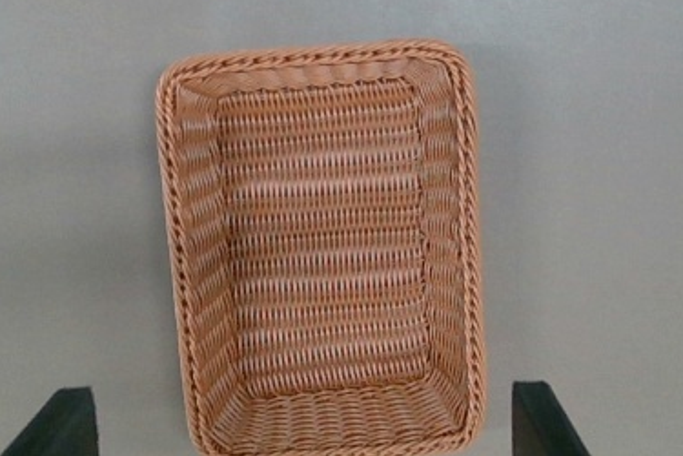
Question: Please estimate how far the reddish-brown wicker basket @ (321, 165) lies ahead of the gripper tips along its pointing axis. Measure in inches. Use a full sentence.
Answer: Only counting the approach direction, the reddish-brown wicker basket is forward of the fingertip plane by 17.4 in.

